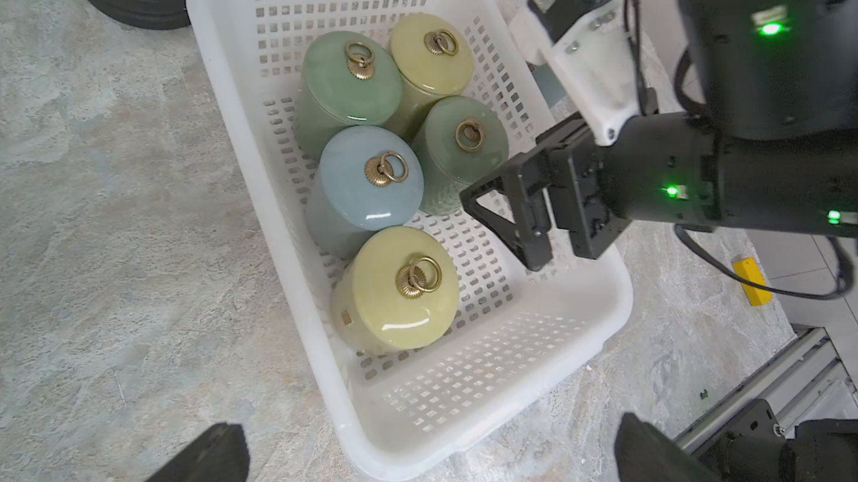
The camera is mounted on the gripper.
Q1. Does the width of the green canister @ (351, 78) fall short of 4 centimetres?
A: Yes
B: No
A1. B

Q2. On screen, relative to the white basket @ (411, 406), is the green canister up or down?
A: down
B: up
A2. B

